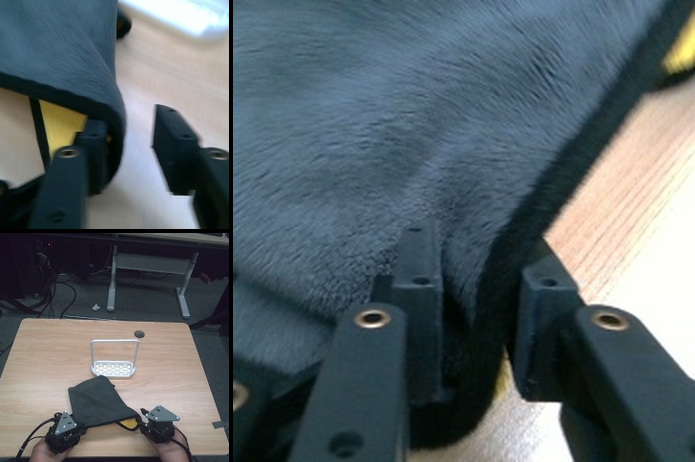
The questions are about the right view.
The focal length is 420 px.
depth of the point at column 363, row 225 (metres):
0.097
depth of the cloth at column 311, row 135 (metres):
0.107
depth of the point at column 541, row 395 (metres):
0.078
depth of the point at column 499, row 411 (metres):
0.113
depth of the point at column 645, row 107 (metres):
0.188
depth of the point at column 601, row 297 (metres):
0.133
